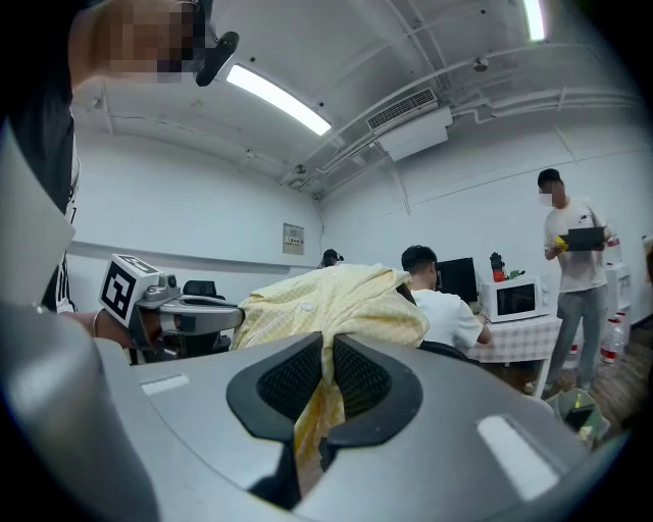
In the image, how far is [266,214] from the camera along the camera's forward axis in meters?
2.55

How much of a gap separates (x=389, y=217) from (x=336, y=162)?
1297 millimetres

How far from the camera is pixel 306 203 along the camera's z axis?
10.468 feet

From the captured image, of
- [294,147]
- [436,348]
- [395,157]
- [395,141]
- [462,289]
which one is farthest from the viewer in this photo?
[294,147]

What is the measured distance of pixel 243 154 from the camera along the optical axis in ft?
6.80

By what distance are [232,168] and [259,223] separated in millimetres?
1095

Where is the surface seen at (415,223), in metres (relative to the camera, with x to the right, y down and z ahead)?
(1.210, -0.466, 1.976)

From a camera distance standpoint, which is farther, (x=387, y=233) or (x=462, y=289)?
(x=387, y=233)

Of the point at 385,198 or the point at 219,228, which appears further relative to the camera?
the point at 385,198

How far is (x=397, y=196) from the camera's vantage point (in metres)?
2.18

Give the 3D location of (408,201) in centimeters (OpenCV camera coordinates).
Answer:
(116.1, -81.8, 204.9)

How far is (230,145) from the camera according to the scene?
6.050 ft

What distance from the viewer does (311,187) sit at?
3.07 metres

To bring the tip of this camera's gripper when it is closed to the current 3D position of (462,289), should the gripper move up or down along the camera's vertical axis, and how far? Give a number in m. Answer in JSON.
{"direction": "down", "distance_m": 0.240}

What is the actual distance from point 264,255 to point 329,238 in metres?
1.33

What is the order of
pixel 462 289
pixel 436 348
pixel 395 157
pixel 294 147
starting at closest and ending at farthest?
pixel 436 348
pixel 462 289
pixel 395 157
pixel 294 147

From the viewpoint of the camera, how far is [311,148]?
226.6 centimetres

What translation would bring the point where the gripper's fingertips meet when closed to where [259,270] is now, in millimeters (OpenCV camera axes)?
(-1136, 172, 2282)

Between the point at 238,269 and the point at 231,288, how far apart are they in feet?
0.98

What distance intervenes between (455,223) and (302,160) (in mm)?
2441

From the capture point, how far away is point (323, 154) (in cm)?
237.0

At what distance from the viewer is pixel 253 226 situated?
2.36 metres

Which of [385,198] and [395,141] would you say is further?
[385,198]

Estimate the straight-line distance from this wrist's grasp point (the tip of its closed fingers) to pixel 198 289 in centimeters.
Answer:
181.4

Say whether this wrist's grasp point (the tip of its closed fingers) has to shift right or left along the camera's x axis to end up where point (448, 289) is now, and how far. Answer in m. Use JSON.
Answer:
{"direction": "right", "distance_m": 1.134}

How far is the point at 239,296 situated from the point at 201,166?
2.14 metres

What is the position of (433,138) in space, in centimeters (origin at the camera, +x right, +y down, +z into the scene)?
(136.9, -157.4, 150.3)
